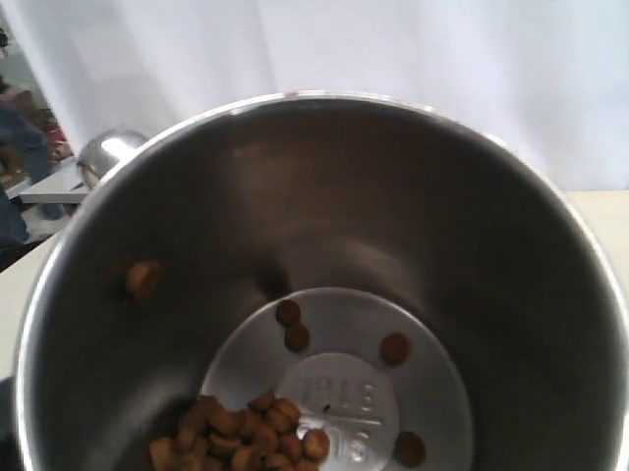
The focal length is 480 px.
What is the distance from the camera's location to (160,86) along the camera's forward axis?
2.542 feet

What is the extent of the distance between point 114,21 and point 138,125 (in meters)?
0.168

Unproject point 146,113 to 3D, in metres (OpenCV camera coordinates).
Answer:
(-0.278, -0.174, 0.814)

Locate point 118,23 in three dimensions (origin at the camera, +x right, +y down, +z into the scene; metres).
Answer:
(-0.294, -0.293, 0.737)

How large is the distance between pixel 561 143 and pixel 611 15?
15.1 cm

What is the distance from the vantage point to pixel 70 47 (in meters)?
0.796

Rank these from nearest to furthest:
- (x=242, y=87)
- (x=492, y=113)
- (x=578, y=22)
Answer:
(x=578, y=22), (x=492, y=113), (x=242, y=87)

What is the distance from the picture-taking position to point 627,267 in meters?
0.484

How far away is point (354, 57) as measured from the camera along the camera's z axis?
2.081ft

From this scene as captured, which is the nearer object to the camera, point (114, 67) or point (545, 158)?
point (545, 158)

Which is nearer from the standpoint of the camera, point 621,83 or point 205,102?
point 621,83

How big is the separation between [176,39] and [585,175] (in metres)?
0.590

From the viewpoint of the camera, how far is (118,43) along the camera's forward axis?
2.489 ft

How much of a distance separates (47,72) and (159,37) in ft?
0.743

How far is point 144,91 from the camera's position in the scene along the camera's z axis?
790mm

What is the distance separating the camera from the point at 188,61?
2.403 ft

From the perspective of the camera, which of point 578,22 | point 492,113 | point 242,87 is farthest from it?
point 242,87

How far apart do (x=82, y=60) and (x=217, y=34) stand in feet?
0.864

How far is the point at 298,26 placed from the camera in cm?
64.2

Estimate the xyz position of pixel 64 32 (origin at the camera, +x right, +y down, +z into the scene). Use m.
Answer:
(-0.400, -0.297, 0.787)

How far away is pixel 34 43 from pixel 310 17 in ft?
1.530

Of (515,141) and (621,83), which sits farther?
(515,141)

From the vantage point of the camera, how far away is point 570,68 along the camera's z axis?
1.812ft
